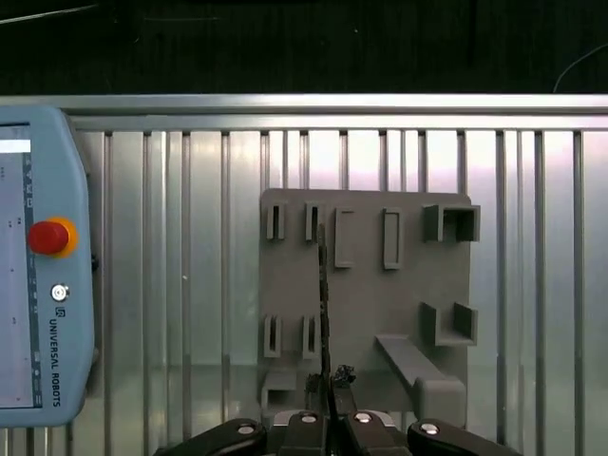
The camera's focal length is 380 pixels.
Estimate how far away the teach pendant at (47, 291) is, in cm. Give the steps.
Real size ≈ 28.8 cm
Edge pixels: (47, 107), (47, 426)
Size in pixels = 426 − 107 = 319 px
Depth = focal length × real size / size in pixels = 380 × 28.8 / 319 = 34.3 cm
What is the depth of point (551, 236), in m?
0.378
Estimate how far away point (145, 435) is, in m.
0.376
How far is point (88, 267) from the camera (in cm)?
33.9
